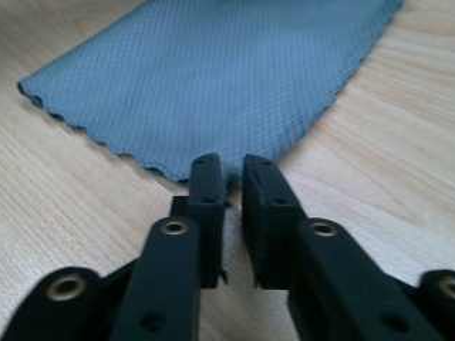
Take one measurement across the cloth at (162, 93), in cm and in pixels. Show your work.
Physical size ≈ 14.5 cm
Opposite edges: (26, 93), (334, 93)
Apparent size = 334 − 26 = 308 px
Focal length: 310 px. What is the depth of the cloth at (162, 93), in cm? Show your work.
Depth = focal length × physical size / apparent size = 310 × 14.5 / 308 = 14.6 cm
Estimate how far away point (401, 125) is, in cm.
13.2
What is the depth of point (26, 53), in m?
0.172
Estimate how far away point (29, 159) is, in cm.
13.2
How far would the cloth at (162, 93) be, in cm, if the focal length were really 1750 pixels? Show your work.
Depth = focal length × physical size / apparent size = 1750 × 14.5 / 308 = 82.4 cm
